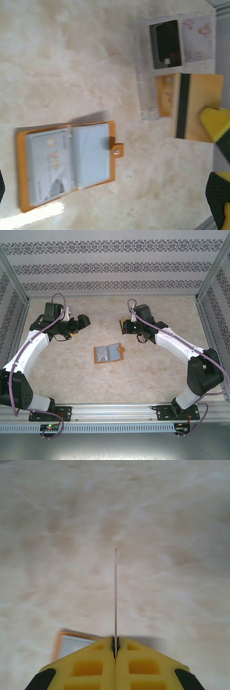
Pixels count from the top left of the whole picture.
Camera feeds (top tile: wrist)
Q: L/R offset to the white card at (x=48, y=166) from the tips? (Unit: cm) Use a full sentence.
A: To be in line with the white card at (x=48, y=166), the fingertips should slide 7.6 centimeters to the left.
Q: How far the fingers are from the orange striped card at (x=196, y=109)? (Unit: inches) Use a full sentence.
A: The distance from the fingertips to the orange striped card at (x=196, y=109) is 7.9 inches.
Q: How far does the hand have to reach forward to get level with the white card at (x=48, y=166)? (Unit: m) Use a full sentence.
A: Only counting the approach direction, the white card at (x=48, y=166) is forward of the fingertip plane by 0.147 meters.
